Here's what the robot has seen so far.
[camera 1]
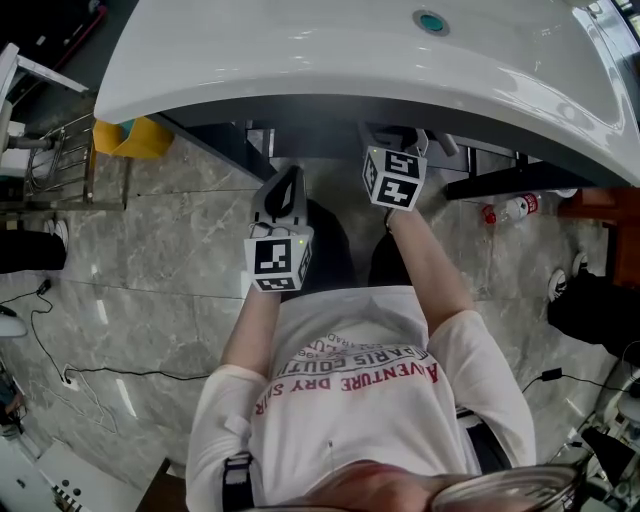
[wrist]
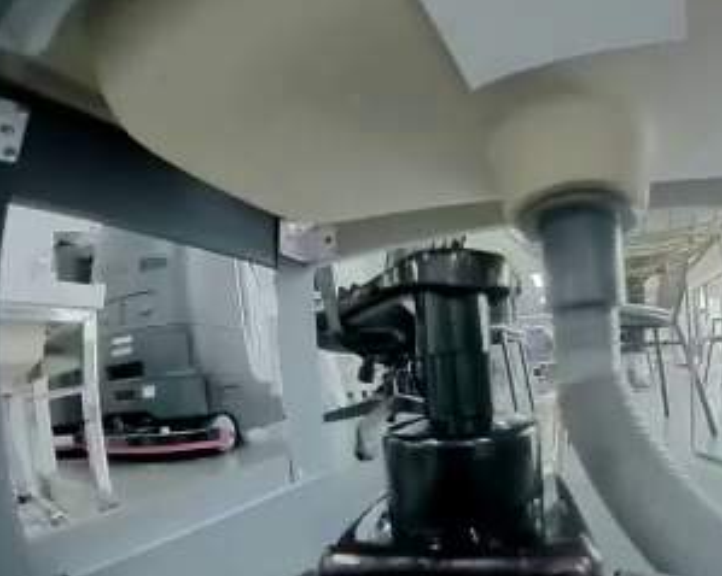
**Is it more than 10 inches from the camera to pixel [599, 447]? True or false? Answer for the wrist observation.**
false

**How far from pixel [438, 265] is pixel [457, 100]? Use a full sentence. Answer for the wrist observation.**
The distance separating pixel [457, 100] and pixel [438, 265] is roughly 4 inches.

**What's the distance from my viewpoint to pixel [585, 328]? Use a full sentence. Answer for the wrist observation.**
The depth at pixel [585, 328] is 5 inches.

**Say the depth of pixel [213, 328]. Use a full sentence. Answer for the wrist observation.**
The z-distance from the camera to pixel [213, 328] is 56 inches.

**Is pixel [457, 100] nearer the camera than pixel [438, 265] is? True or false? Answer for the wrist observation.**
false

